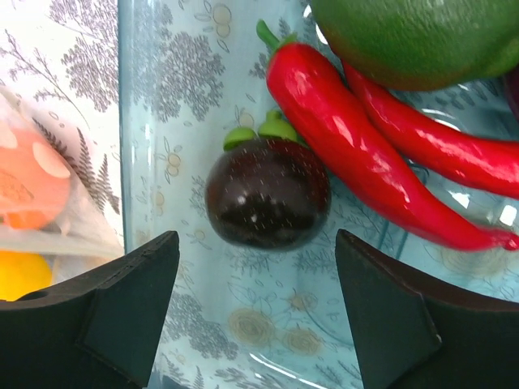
To push the green fruit at pixel (413, 44) out of the shot without it ever being centred, should the camera turn left or right? left
Suppose you tipped the photo onto its side so its top edge faced right. Which of the dark round fruit at pixel (269, 194) or the green fruit at pixel (413, 44) would sit nearer the right edge? the green fruit
If someone who confuses left with right were asked to point at the object on the right here, which would they point at, the green fruit at pixel (413, 44) or the dark round fruit at pixel (269, 194)? the dark round fruit
If the items were numbered upward starting from the bottom of the picture, which of the green fruit at pixel (413, 44) or the dark round fruit at pixel (269, 194) gets the smaller number? the dark round fruit
